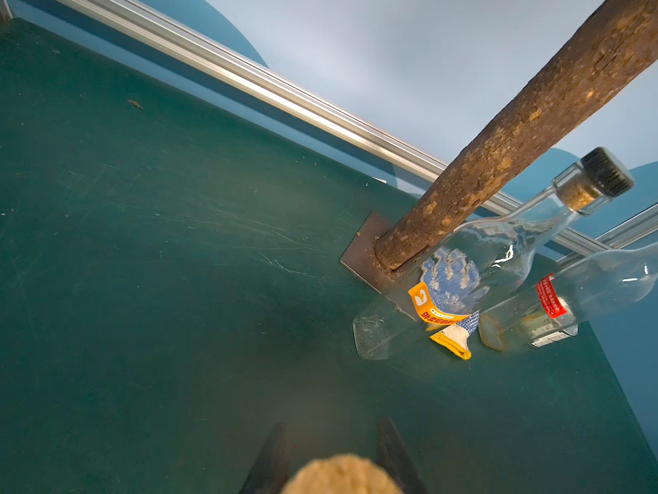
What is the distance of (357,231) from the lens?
17.32 inches

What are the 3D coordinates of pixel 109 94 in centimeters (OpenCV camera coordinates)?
(-28.8, -18.6, 38.0)

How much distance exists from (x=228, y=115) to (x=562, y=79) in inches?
16.58

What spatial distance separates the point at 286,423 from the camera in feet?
0.84

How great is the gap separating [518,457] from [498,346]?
5.43 inches

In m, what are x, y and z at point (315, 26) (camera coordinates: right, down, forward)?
(-0.019, -0.286, 0.410)

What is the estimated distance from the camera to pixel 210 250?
31.9 cm

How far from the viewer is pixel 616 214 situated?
0.60 m

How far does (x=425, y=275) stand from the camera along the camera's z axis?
0.777 feet

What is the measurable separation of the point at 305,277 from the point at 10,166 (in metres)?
0.31

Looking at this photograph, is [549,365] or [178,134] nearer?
[178,134]

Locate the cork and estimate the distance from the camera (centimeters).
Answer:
[341,476], 6.7 centimeters

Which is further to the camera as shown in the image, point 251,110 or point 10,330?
point 251,110

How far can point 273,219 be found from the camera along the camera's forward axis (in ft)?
1.25

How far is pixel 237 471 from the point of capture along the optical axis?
22.1 cm

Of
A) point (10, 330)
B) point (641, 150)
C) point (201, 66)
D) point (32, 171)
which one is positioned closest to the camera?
point (10, 330)

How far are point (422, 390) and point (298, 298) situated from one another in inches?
7.50

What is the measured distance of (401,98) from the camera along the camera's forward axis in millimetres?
471
